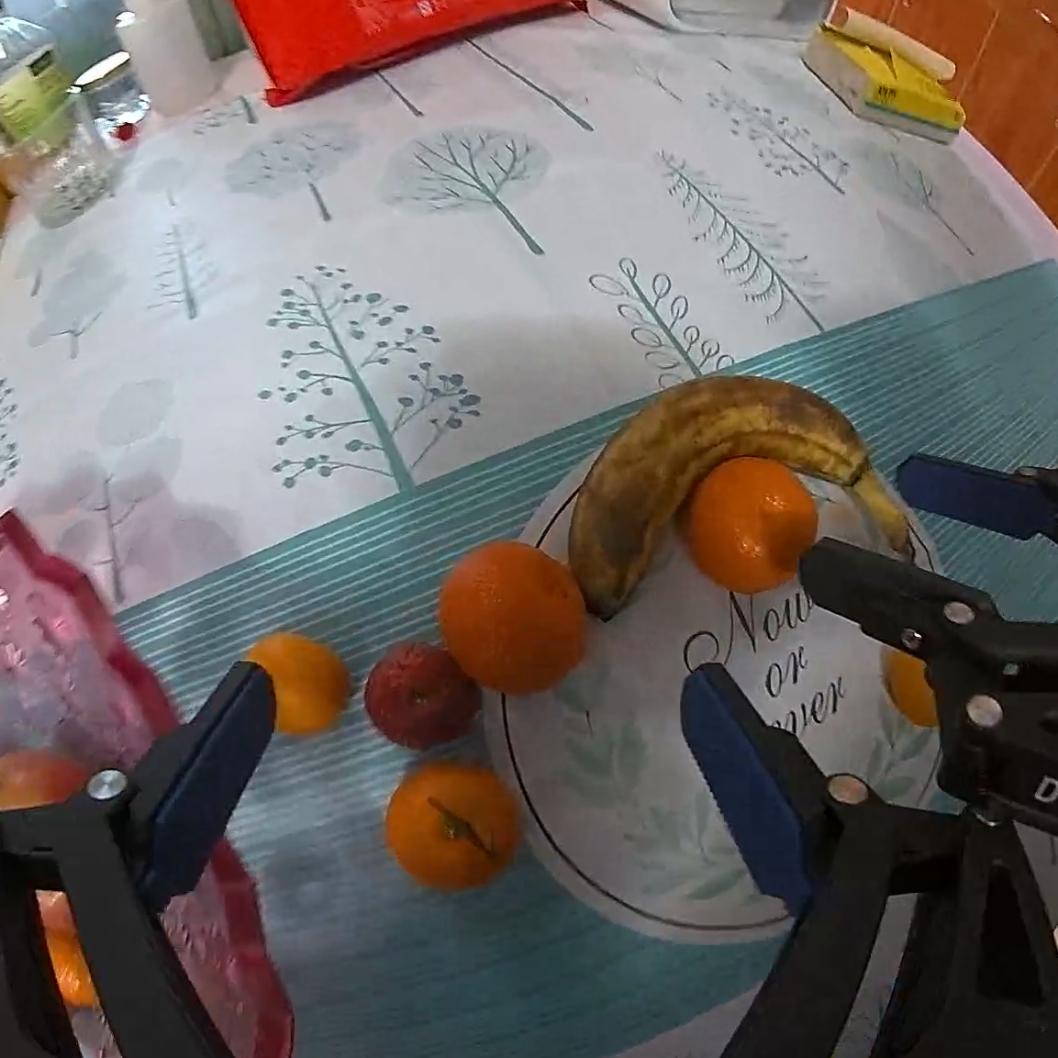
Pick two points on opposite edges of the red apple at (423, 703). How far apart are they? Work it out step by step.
Physical span ≈ 3.4 cm
Edge pixels: (383, 655), (454, 739)
Span in pixels = √((454 - 383)² + (739 - 655)²) = 110 px
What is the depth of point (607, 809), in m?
0.166
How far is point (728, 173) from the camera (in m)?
0.265
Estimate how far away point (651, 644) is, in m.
0.184
